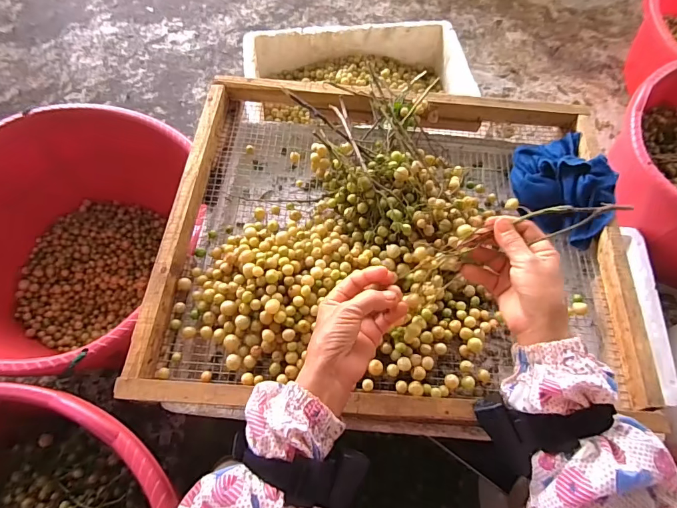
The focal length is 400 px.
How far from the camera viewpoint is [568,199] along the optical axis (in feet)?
1.763

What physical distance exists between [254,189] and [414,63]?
58.5cm

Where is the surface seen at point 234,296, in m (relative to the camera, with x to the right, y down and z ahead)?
(-0.123, 0.051, 0.483)

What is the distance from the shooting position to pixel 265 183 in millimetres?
626

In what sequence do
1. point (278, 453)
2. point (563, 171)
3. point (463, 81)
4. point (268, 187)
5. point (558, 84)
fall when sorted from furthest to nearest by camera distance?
point (558, 84) > point (463, 81) > point (268, 187) > point (563, 171) > point (278, 453)

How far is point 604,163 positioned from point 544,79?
74.0 cm

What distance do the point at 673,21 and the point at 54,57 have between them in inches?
67.70

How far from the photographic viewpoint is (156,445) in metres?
0.753

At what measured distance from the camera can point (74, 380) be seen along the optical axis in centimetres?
81.4

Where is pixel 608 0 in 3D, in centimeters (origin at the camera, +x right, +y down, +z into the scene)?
(86.3, -80.8, 125.5)

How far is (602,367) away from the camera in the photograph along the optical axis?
33.6 cm

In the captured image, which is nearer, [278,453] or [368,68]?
[278,453]

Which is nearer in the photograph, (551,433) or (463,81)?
(551,433)

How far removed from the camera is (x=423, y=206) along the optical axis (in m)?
0.515

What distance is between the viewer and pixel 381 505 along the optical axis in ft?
2.173

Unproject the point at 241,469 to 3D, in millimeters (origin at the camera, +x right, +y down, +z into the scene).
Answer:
(-79, 176, 331)

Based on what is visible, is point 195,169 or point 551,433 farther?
point 195,169

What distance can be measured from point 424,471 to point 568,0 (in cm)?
144.4

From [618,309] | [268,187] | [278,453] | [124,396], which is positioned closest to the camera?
[278,453]

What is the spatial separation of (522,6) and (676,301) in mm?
983

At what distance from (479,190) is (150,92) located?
96.4 cm

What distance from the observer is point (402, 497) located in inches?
25.95

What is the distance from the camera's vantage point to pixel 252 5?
4.136ft
